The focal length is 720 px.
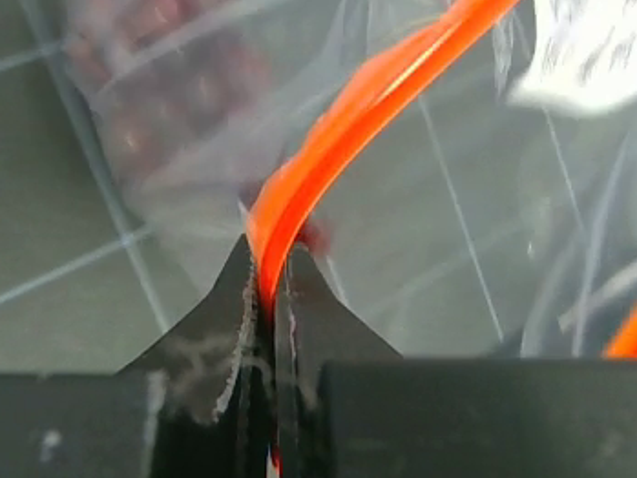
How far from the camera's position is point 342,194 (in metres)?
0.446

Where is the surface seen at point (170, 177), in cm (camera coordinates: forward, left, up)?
(39.3, 8.2, 3.4)

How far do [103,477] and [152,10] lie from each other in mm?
380

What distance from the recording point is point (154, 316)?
39.3cm

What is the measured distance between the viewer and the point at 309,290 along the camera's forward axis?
0.110 m

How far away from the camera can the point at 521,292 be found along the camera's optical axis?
1.721 ft

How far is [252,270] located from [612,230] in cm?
50.8

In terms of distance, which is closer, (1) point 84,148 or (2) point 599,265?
(1) point 84,148

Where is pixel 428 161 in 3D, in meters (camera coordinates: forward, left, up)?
(0.476, -0.072, 0.052)

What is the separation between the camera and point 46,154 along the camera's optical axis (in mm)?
358

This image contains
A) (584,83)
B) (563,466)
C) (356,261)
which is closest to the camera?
(563,466)

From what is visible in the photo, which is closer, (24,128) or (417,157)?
(24,128)

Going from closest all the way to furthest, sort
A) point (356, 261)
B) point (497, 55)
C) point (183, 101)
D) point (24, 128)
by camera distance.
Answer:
point (24, 128), point (183, 101), point (356, 261), point (497, 55)

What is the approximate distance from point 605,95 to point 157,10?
0.355 metres

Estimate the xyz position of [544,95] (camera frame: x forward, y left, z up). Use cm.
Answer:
(52.3, -16.5, 10.5)

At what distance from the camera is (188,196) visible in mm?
399

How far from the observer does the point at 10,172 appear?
1.150 feet

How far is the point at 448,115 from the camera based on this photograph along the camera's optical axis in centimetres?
48.2

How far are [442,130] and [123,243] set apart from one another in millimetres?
225

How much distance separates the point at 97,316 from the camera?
14.86 inches

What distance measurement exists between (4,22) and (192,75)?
10.2 cm

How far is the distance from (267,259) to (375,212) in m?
0.342

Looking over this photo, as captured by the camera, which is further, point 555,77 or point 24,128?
point 555,77
